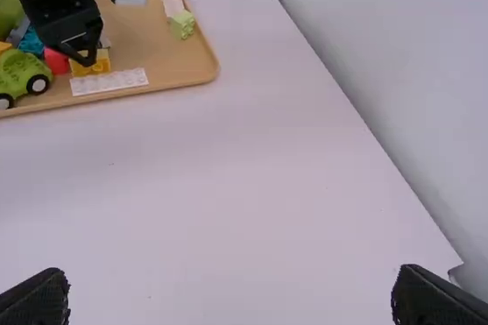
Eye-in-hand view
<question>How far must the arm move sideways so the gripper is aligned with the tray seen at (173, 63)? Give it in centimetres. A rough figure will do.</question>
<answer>left 8 centimetres</answer>
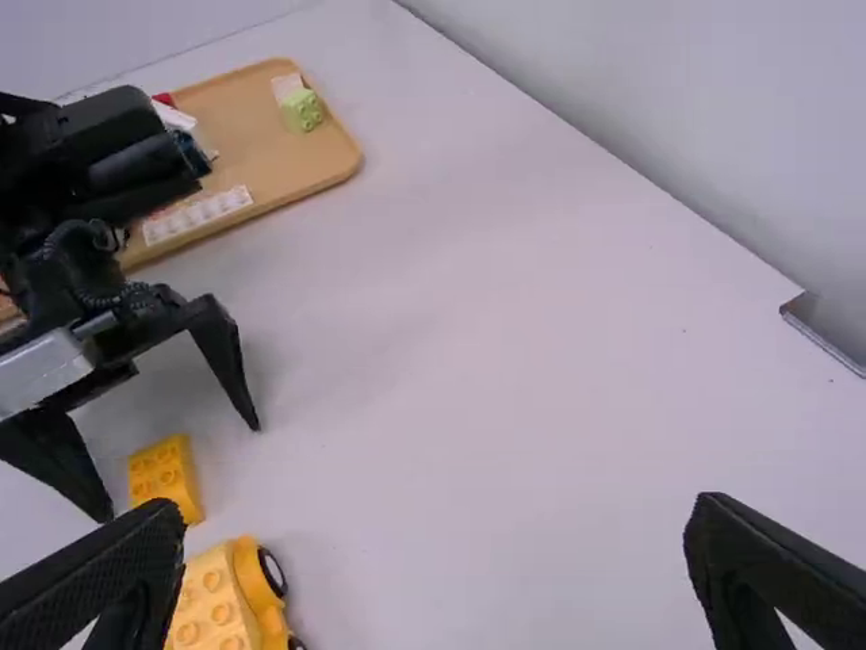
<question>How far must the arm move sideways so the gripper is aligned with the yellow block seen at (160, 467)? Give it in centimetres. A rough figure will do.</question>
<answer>left 16 centimetres</answer>
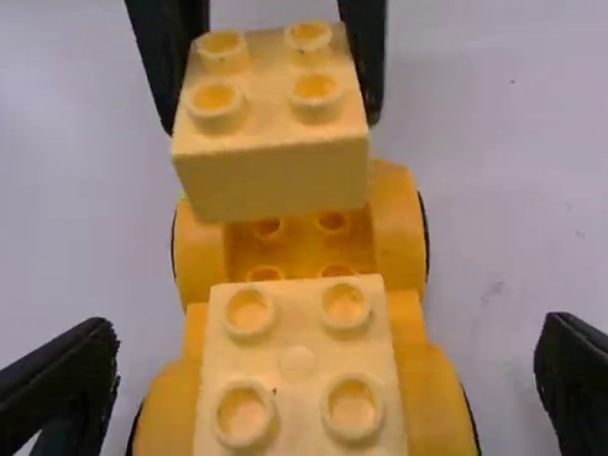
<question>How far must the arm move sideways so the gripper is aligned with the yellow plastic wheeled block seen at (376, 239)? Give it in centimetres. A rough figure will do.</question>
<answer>right 1 centimetre</answer>
